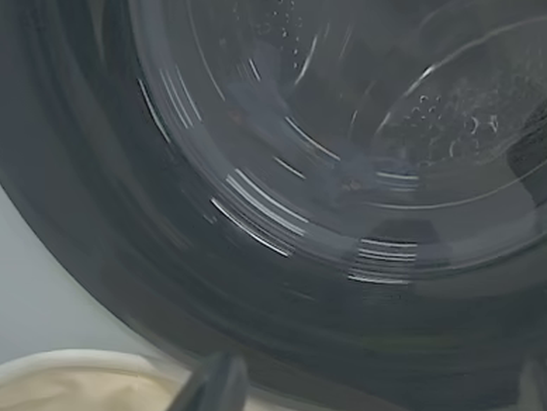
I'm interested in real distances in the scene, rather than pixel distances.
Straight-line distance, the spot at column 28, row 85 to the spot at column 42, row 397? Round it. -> 20 cm
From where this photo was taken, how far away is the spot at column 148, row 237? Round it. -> 45 cm
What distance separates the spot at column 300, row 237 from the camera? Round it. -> 47 cm
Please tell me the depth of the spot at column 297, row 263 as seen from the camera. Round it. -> 46 cm
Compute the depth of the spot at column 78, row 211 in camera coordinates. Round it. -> 45 cm
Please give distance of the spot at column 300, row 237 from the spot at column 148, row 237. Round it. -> 9 cm
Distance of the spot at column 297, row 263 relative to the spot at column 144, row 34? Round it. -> 16 cm
